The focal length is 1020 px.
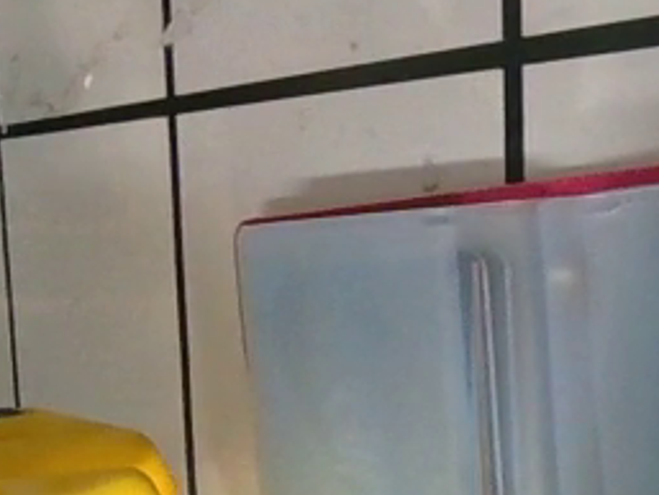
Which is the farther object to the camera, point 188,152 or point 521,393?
point 188,152

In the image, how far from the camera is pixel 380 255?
160mm

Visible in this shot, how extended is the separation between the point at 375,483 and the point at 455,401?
0.023 m

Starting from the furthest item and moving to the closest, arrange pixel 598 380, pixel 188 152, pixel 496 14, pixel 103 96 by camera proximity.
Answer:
pixel 103 96 > pixel 188 152 > pixel 496 14 > pixel 598 380

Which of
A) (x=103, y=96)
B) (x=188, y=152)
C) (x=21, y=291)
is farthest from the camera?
(x=21, y=291)

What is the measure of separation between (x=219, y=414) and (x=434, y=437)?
80 millimetres

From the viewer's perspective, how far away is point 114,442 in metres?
0.189

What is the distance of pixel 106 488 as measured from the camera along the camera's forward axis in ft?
0.560

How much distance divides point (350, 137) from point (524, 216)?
0.166 feet

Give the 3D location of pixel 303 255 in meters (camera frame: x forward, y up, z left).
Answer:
(0.173, -0.001, 0.004)

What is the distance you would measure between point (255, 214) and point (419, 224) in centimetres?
5.8

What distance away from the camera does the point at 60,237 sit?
0.913ft

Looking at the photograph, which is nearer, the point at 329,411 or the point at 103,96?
the point at 329,411

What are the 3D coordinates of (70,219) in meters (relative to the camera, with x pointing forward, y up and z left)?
(0.273, 0.007, 0.066)

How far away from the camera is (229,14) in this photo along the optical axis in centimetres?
20.8

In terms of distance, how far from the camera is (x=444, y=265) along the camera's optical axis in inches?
5.92

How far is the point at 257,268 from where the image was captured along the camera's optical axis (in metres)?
0.184

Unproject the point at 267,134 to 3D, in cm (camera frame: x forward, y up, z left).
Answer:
(19.9, 2.1, 1.1)

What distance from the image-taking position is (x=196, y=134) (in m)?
0.221

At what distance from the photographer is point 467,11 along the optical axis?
156 mm

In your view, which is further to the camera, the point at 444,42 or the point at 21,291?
the point at 21,291

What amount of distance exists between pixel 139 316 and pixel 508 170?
0.402 ft

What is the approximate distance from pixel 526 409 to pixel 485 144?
42 mm
